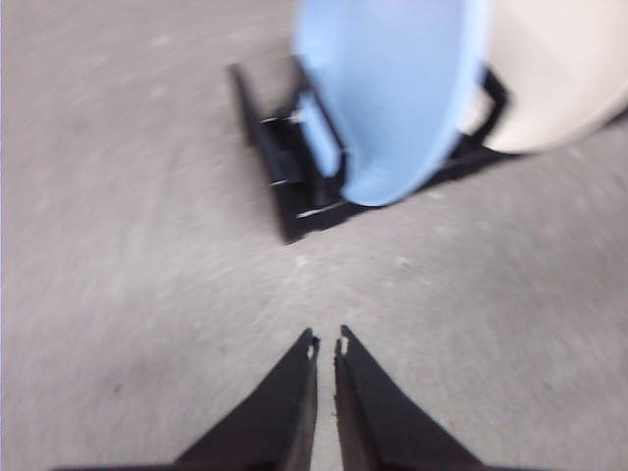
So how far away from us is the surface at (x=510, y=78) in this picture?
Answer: Approximately 35.8 centimeters.
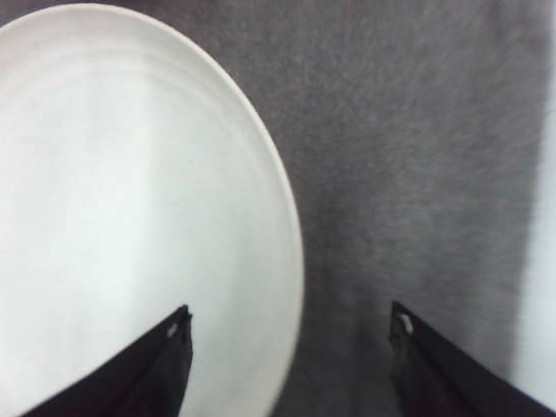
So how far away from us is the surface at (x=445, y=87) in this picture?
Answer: Approximately 15.8 centimeters.
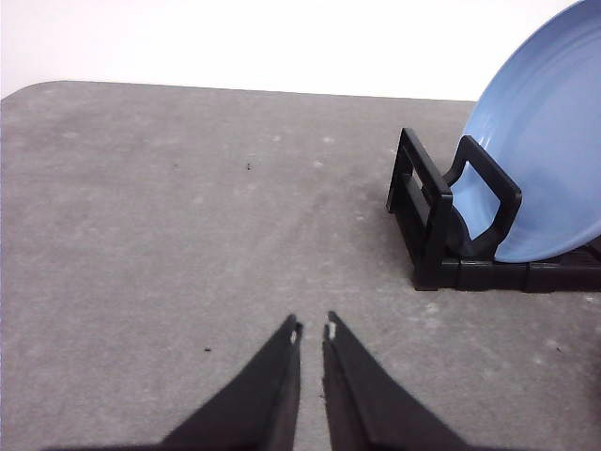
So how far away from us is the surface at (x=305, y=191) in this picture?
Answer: Approximately 42.6 centimeters.
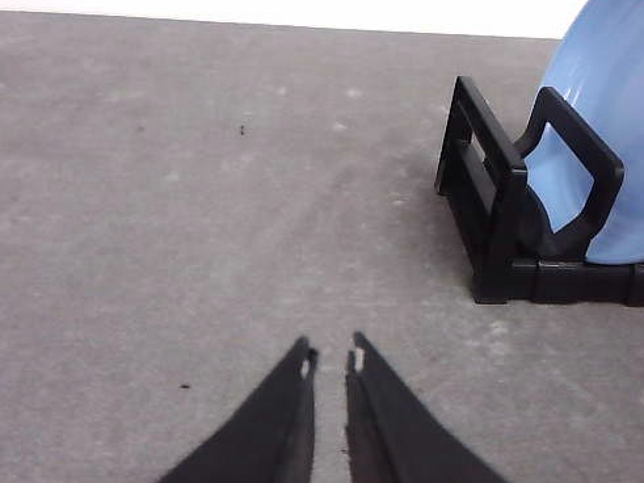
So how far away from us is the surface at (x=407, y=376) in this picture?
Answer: Approximately 26.9 centimeters.
